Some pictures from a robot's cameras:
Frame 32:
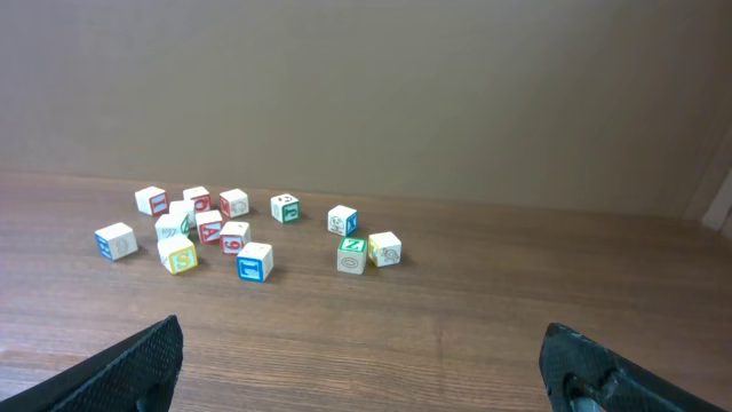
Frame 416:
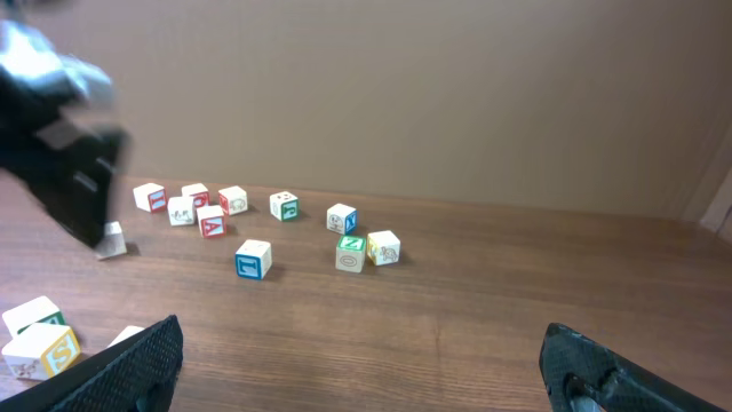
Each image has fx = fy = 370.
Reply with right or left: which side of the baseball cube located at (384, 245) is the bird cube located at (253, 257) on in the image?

Left

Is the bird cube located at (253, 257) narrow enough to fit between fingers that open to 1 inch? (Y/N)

N

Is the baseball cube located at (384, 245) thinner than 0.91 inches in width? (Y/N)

N

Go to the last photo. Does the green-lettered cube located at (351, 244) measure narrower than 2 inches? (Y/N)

Y

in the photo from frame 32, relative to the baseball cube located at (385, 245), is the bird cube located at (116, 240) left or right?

Left

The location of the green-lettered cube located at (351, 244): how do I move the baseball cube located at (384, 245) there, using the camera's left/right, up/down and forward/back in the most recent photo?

Left 1.5 inches; up 0.1 inches; back 0.3 inches

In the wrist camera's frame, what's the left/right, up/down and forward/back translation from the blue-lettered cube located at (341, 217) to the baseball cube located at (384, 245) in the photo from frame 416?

Right 2.2 inches; down 1.3 inches; back 2.5 inches

